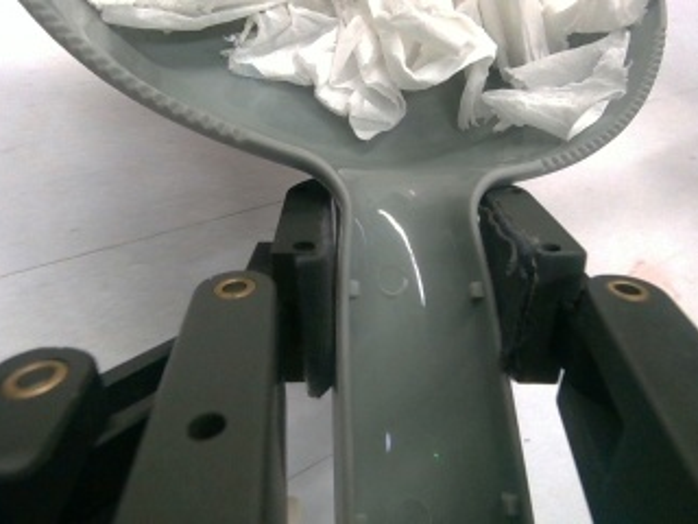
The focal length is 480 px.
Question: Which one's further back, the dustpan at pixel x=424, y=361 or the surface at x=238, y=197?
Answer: the surface at x=238, y=197

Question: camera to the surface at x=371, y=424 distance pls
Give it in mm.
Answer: 77mm

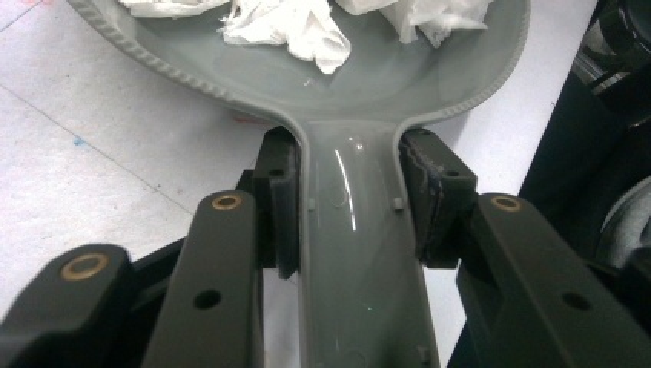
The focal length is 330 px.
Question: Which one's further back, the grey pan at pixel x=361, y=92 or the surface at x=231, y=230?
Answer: the grey pan at pixel x=361, y=92

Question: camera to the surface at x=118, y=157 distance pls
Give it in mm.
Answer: 112mm

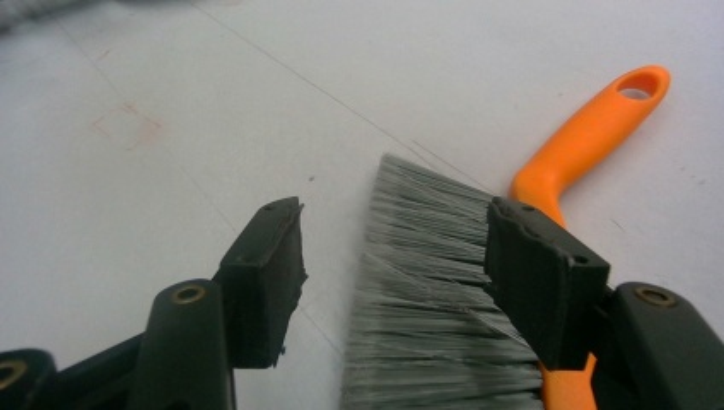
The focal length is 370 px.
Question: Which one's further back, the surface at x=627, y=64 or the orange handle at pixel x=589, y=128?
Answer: the surface at x=627, y=64

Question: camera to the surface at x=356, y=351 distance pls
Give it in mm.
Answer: 140mm

